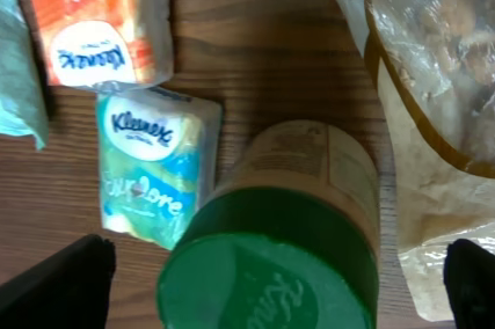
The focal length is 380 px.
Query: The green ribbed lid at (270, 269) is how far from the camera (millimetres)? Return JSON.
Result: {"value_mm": 96}
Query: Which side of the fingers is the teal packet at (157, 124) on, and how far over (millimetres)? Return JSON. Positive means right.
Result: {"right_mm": -56}
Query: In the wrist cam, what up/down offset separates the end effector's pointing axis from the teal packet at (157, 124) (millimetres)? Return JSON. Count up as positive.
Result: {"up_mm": 2}
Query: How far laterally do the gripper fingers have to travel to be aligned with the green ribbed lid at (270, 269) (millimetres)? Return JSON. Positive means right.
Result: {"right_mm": -4}
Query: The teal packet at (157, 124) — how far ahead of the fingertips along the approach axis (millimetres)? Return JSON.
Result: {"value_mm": 72}
